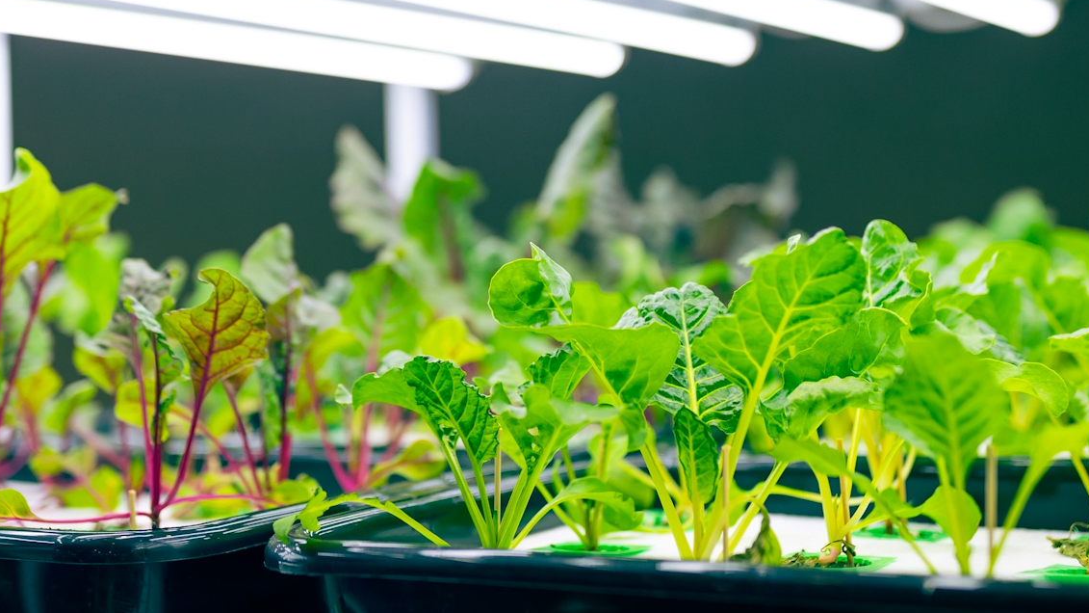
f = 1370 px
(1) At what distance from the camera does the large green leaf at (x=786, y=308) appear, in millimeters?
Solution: Depth: 585 millimeters.
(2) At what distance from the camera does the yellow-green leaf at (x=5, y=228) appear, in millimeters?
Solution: Depth: 727 millimeters.
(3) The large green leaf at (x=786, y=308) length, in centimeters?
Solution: That's around 8 centimeters.
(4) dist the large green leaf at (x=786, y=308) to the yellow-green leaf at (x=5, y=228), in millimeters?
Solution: Around 424 millimeters, point to point.
